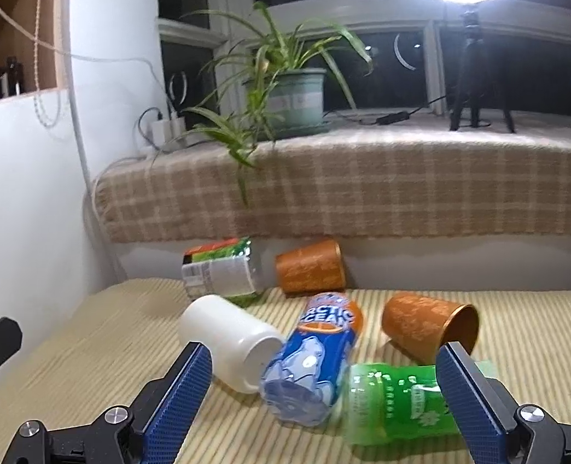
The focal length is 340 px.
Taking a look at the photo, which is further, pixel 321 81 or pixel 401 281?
pixel 321 81

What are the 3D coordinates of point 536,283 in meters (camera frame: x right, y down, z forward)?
(0.367, 0.071, 0.390)

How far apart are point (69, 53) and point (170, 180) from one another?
367mm

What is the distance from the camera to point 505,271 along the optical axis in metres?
0.403

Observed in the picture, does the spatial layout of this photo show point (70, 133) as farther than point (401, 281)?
Yes

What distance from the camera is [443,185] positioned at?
392mm

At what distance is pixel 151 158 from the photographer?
2.254ft

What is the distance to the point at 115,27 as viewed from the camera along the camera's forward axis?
1.945 ft

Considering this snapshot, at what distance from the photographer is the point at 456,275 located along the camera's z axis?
16.94 inches

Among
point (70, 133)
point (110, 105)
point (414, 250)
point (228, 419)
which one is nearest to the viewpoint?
point (228, 419)

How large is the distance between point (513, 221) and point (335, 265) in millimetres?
252

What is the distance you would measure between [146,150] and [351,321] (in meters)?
0.619

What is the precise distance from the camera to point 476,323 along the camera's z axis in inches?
10.97

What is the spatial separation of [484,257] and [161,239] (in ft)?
1.714

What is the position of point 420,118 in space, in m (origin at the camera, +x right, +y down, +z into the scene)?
(0.280, -0.245, 0.645)

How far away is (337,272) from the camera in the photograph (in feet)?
1.395

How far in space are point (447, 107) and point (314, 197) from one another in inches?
32.64

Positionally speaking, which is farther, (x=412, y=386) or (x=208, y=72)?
(x=208, y=72)

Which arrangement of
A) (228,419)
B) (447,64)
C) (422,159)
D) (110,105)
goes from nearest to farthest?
(228,419) → (422,159) → (110,105) → (447,64)

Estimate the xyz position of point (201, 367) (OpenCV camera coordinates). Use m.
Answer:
(-0.029, 0.045, 0.105)

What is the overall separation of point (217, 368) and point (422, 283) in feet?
1.020

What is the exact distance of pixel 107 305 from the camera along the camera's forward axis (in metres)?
0.499

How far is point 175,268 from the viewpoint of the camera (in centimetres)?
58.7
